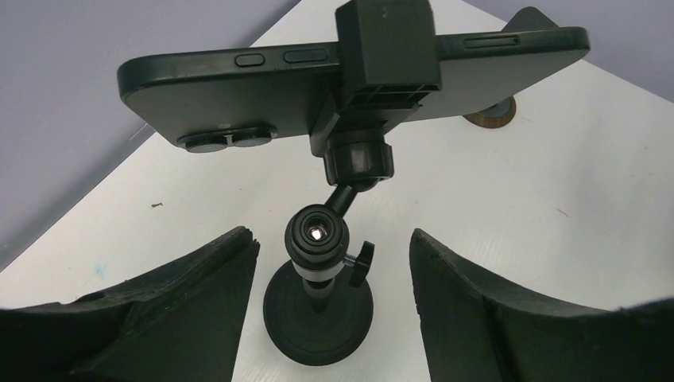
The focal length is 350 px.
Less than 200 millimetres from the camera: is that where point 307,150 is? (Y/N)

N

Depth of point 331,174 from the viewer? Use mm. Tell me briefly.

In camera coordinates, point 331,174 has a depth of 129 millimetres.

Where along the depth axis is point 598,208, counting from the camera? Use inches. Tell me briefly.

In camera coordinates, point 598,208 has a depth of 17.7 inches.

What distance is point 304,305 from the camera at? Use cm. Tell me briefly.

Along the camera's viewing axis, point 304,305 is 34.1 centimetres out.

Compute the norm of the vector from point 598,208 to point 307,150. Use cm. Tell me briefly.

The Euclidean distance from point 598,208 to point 307,150 measures 38.8 centimetres.

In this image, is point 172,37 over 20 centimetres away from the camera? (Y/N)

Y

